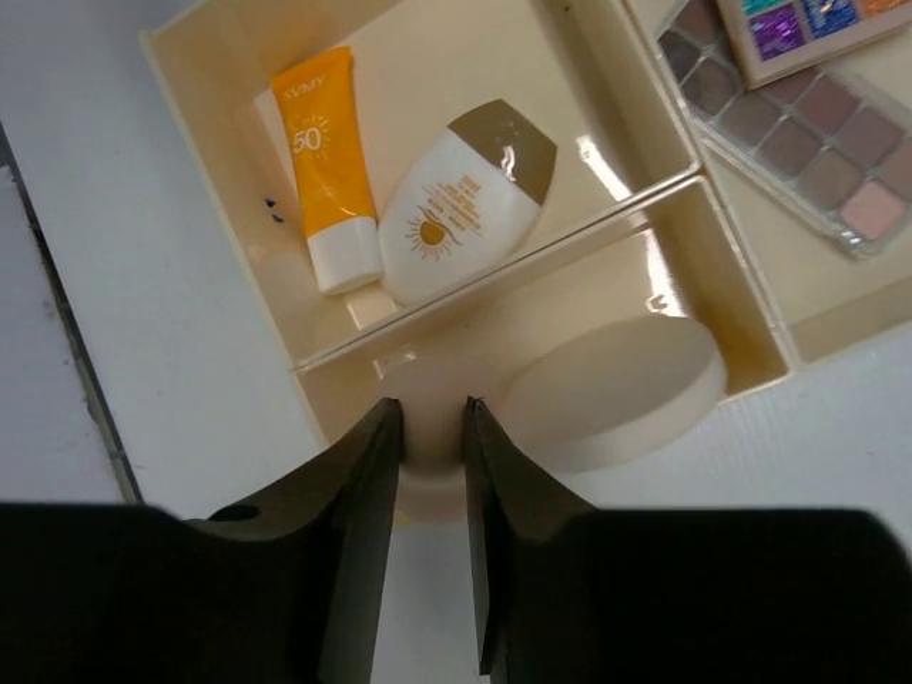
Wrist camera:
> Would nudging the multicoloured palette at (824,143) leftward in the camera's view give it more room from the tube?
no
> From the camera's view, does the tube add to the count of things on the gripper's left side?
yes
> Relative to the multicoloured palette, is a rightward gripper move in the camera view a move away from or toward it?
toward
